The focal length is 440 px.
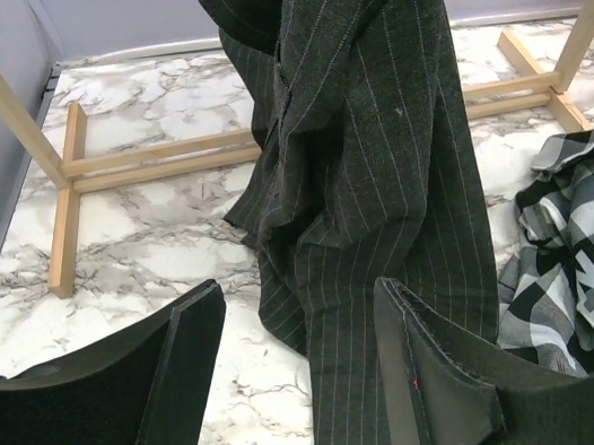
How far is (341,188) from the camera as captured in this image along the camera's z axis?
21.9 centimetres

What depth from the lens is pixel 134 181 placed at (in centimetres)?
51.8

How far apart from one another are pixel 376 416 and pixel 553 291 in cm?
18.0

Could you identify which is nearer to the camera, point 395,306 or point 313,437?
point 395,306

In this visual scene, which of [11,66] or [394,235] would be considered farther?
[11,66]

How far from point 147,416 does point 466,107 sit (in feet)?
1.770

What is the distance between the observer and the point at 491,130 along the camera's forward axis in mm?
533

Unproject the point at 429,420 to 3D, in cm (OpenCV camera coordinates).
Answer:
(2.4, 3.5, 7.7)

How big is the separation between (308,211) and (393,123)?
10.3cm

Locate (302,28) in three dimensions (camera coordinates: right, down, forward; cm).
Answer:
(0.2, -7.0, 16.1)

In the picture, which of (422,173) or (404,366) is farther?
(422,173)

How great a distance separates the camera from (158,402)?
0.287 ft

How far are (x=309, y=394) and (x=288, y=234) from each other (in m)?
0.148

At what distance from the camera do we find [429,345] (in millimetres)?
86

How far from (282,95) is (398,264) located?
0.534 feet

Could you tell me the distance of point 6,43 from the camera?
59.3 centimetres

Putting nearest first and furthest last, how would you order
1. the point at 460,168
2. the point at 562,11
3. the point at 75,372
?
the point at 75,372, the point at 460,168, the point at 562,11

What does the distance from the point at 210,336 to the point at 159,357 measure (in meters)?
0.041

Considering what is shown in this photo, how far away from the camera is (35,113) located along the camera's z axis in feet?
2.115

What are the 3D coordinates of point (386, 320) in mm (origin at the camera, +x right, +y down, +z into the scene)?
(25, 27, 121)

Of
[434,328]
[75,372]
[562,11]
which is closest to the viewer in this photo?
[75,372]

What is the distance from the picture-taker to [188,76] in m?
0.637

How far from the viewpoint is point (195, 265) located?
451 millimetres
